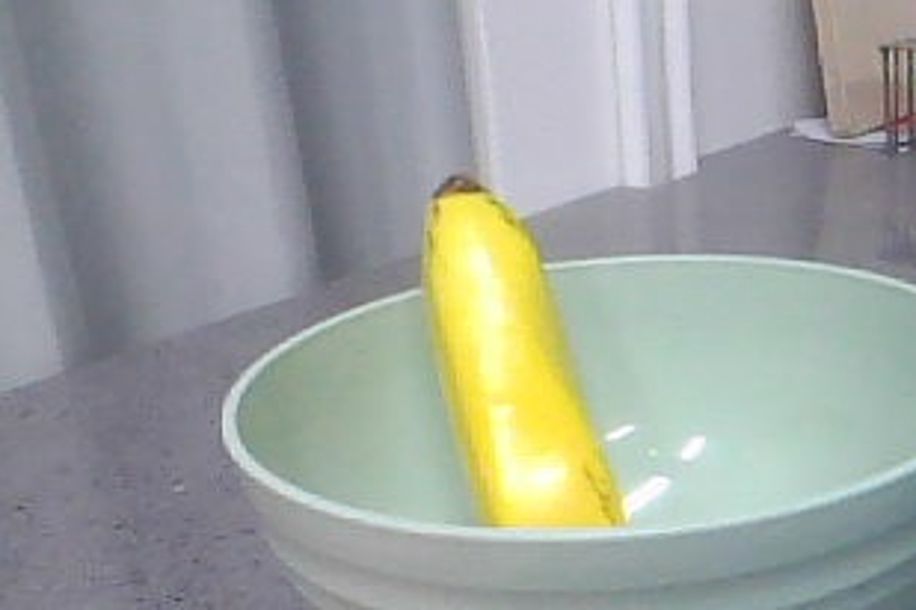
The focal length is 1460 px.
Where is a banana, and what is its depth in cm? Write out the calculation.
Pixel: (523, 421)
Endpoints: (443, 381), (564, 341)
Size in pixels = sqrt((564 - 443)^2 + (381 - 341)^2) = 127 px
Actual size: about 3.6 cm
Depth = focal length * actual size / size in pixels = 1460 * 3.6 / 127 = 41.4 cm
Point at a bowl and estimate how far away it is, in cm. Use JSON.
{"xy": [792, 413], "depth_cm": 44.8}
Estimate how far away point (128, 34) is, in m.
0.68
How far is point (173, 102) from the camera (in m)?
0.70
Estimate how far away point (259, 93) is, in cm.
72.7
